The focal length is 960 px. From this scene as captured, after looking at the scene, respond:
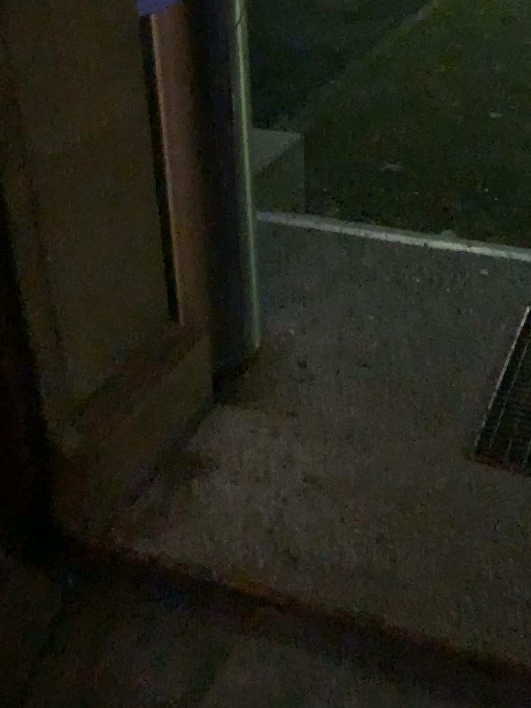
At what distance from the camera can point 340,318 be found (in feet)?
8.60

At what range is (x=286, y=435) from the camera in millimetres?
2174

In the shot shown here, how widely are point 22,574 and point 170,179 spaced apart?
2.70ft

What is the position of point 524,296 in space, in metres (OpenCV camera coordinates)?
(0.74, -0.16, 2.68)

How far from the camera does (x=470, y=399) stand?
2.28 metres

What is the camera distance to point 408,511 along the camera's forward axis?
1921 mm

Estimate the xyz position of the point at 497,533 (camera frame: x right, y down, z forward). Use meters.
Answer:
(0.45, 0.35, 1.85)

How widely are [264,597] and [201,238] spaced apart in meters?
0.80

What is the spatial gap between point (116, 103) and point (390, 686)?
1126mm

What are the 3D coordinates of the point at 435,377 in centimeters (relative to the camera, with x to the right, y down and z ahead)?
(42, 6, 237)

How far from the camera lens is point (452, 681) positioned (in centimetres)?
159

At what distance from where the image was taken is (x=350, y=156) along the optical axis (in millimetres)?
4734

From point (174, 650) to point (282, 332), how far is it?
1075 mm

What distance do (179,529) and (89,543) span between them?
17 cm

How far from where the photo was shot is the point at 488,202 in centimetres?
429

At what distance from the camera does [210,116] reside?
203cm

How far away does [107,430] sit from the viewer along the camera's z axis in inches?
73.8
